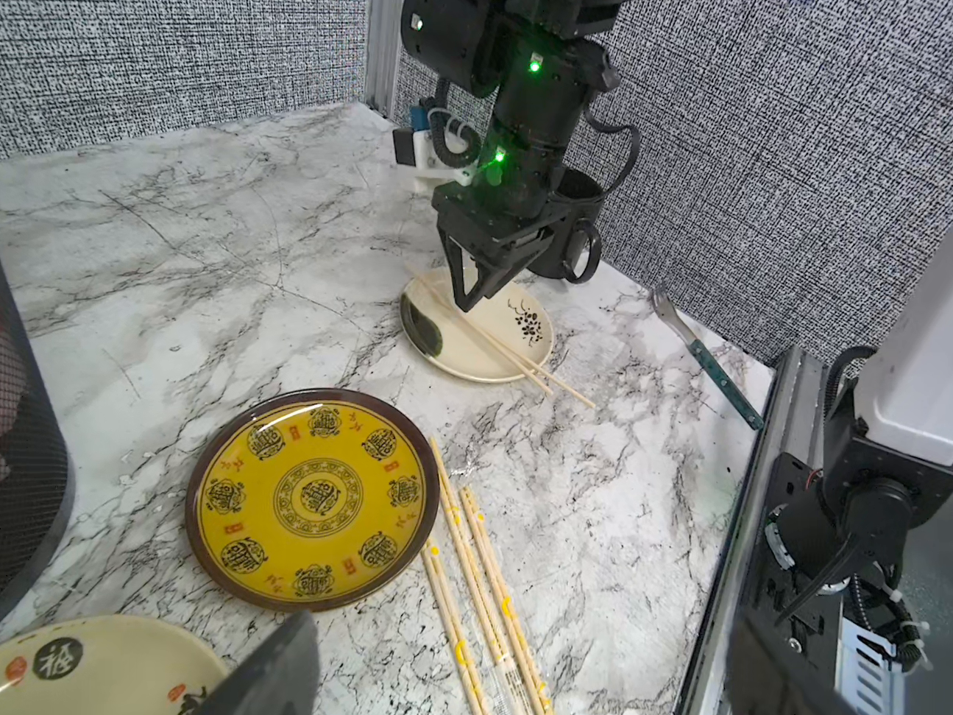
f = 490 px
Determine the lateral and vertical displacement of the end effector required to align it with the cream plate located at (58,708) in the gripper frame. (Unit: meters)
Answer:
0.20 left and 0.14 down
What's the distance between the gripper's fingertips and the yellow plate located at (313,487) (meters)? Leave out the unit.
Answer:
0.26
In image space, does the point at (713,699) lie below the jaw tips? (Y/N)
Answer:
Y
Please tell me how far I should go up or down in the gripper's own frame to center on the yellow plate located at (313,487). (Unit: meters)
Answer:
0.13 down
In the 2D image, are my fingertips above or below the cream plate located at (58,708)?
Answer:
above
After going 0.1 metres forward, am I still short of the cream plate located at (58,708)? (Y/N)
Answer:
N
